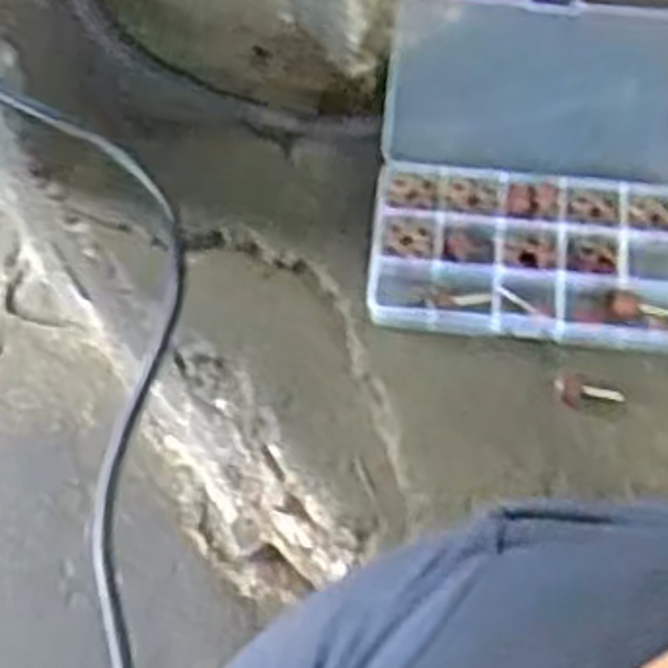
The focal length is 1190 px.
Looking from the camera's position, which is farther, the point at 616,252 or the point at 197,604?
the point at 197,604

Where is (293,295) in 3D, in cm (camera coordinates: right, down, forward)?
(-2.3, -2.2, 67.1)

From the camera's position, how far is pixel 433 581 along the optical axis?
38.7 centimetres

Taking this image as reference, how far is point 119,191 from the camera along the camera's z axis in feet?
2.247

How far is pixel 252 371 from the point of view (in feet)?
2.142

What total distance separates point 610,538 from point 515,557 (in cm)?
3.1

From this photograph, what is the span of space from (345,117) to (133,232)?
141 mm

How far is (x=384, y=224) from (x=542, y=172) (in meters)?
0.097

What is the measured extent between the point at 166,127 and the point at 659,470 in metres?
0.340

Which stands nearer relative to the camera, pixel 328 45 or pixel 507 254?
pixel 507 254

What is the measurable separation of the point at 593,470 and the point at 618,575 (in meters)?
0.256

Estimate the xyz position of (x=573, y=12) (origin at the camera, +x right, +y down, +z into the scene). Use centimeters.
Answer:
(13.4, -17.9, 67.0)

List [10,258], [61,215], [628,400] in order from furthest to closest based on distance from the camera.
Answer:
[10,258]
[61,215]
[628,400]

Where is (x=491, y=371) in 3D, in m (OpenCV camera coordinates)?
(0.085, 0.020, 0.638)

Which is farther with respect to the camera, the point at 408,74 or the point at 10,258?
the point at 10,258

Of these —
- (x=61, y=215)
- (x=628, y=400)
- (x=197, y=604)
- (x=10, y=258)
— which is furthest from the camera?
(x=10, y=258)

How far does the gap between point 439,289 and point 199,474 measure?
281 mm

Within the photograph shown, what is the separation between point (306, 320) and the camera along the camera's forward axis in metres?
0.665

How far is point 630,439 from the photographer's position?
0.621 m

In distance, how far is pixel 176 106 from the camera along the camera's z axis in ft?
2.312

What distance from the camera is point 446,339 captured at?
650 millimetres

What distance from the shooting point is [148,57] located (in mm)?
691

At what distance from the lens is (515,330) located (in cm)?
63.9
